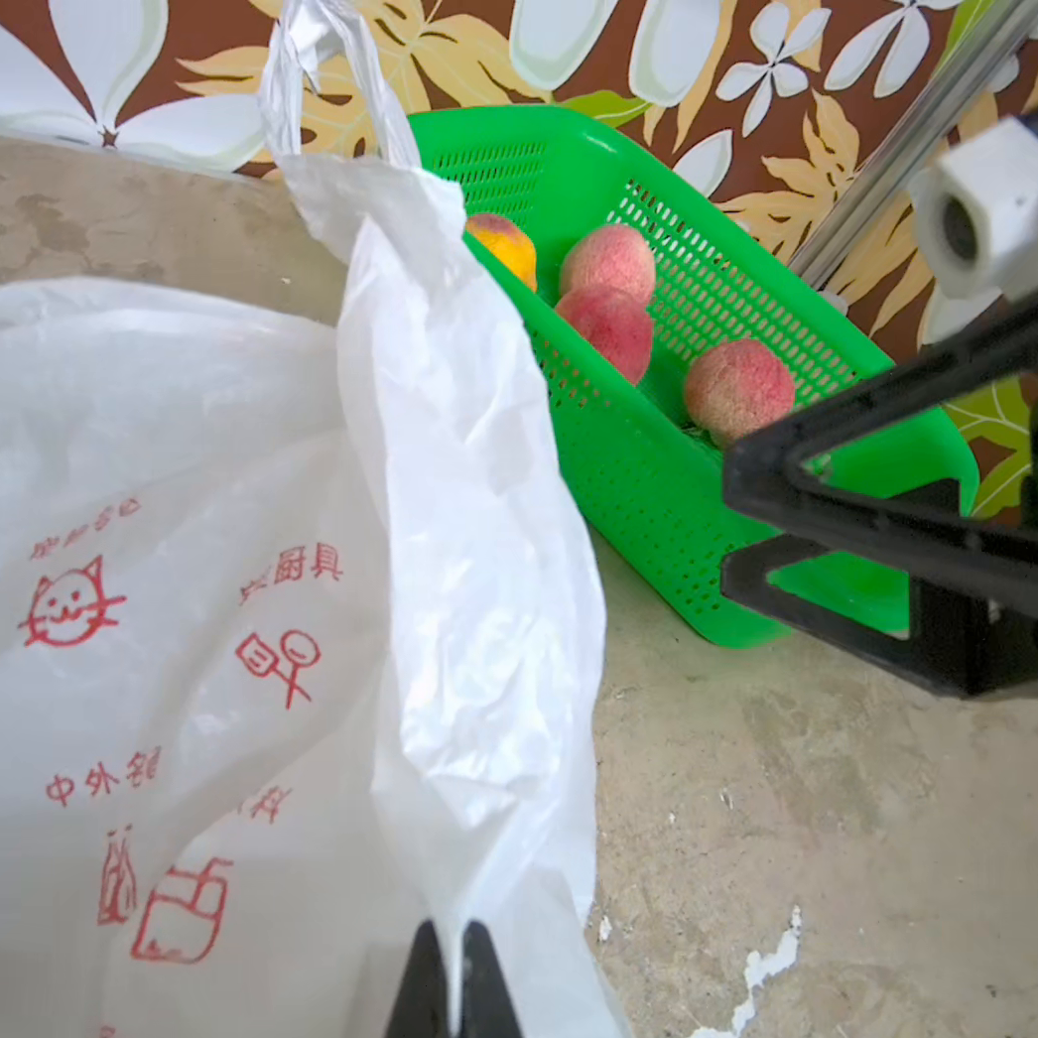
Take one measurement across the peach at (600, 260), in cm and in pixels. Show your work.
True size ≈ 6.3 cm
Opposite edges: (568, 255), (655, 270)
Size in pixels = √((655 − 568)² + (270 − 255)²) = 88 px
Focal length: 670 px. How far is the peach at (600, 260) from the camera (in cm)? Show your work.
Depth = focal length × true size ÷ size in pixels = 670 × 6.3 ÷ 88 = 48.0 cm
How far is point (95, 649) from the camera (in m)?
0.186
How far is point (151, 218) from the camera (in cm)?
40.8
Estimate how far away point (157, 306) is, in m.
0.221
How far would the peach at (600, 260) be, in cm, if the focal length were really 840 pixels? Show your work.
Depth = focal length × true size ÷ size in pixels = 840 × 6.3 ÷ 88 = 60.1 cm
